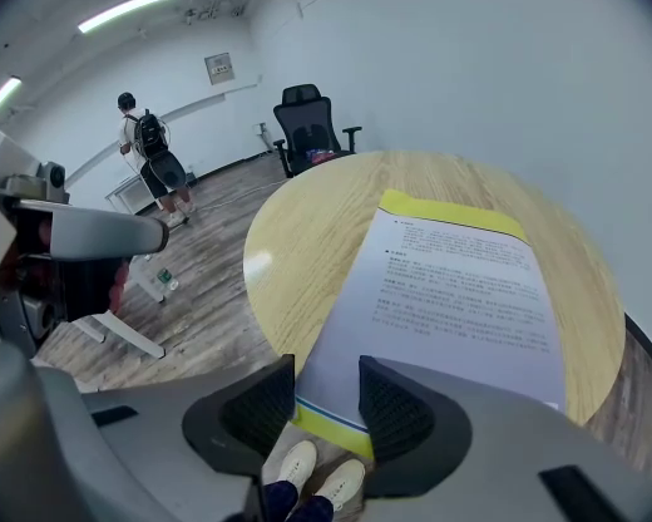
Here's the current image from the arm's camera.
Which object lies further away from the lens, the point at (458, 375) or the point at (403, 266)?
the point at (403, 266)

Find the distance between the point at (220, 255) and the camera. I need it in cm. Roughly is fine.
149 centimeters

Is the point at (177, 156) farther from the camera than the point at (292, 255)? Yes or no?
yes

